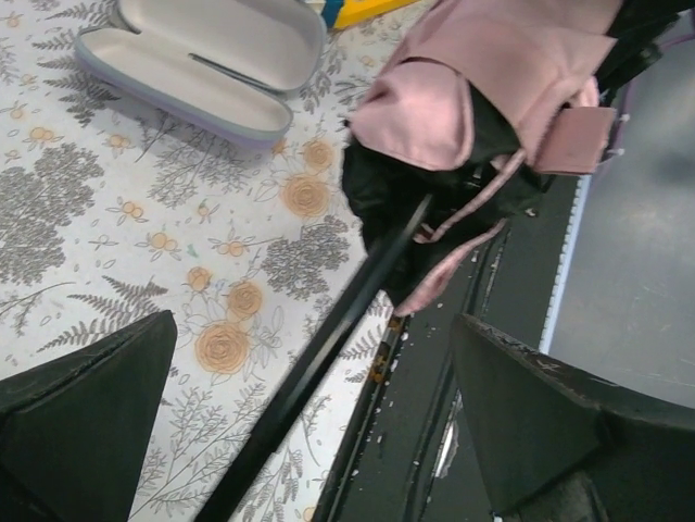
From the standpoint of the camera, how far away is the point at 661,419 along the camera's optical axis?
0.071 m

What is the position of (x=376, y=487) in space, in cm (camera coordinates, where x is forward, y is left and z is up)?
(35.3, -2.1, -17.2)

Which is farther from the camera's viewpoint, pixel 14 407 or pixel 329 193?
pixel 329 193

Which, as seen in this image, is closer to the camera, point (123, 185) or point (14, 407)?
point (14, 407)

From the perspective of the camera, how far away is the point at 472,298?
420 millimetres

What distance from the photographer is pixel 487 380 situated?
0.391ft

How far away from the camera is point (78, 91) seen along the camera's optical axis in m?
0.378

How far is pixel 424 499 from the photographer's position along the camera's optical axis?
36.0 centimetres

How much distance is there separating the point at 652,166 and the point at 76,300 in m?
0.573

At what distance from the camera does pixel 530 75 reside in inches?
5.78

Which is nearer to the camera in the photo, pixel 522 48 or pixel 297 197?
pixel 522 48

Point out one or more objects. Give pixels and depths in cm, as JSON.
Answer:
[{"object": "thin black shaft", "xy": [321, 360], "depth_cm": 13.1}, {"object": "canopy", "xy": [484, 86], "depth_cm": 14.1}]

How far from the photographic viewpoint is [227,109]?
1.311 ft

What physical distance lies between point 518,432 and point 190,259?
1.020 ft

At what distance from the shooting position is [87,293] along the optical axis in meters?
0.337

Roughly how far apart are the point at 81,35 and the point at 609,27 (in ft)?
1.184

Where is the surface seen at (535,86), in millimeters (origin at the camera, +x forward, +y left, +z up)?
(147, -58, 54)

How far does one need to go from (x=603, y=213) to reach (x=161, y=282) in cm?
42.6
